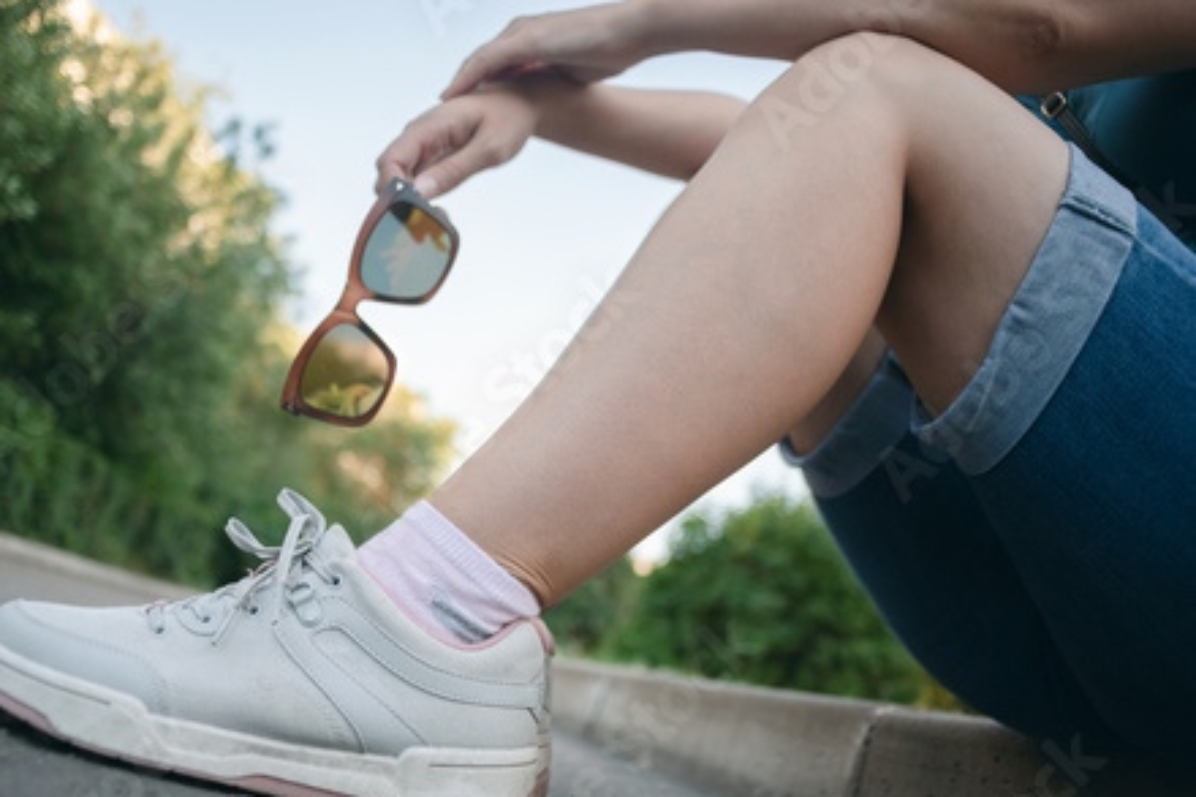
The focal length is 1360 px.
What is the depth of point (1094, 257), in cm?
55.8
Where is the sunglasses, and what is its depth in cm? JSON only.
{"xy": [379, 276], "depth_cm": 78.2}
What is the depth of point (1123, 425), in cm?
55.7
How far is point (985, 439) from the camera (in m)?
0.574
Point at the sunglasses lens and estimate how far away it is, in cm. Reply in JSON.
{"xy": [406, 254], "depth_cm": 78.4}
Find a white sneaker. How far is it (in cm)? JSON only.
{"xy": [292, 692], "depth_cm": 58.5}
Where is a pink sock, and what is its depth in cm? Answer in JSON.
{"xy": [444, 578], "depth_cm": 59.2}
